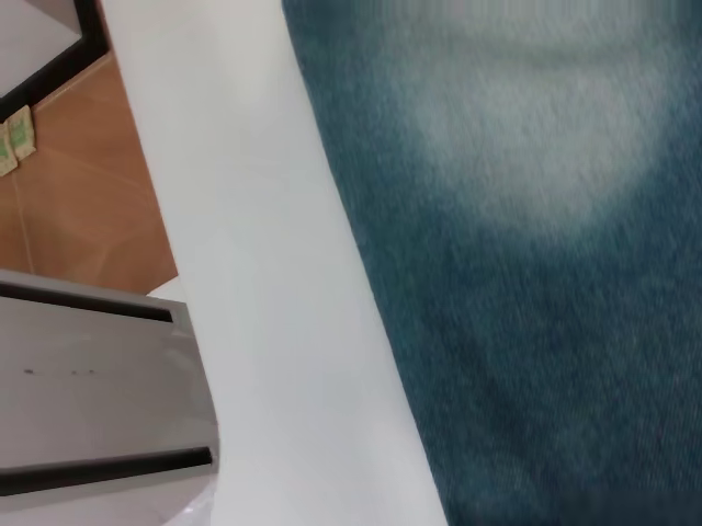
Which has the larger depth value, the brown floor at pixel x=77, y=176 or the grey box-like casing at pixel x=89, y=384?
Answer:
the brown floor
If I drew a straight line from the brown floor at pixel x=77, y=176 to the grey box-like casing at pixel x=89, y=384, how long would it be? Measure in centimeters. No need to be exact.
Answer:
96 centimeters
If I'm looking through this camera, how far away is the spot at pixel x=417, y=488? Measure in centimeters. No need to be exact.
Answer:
22 centimeters
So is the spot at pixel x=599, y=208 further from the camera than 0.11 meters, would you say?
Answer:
yep
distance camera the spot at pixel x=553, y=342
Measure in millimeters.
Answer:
214 millimeters
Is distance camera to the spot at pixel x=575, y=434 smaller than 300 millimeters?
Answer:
yep
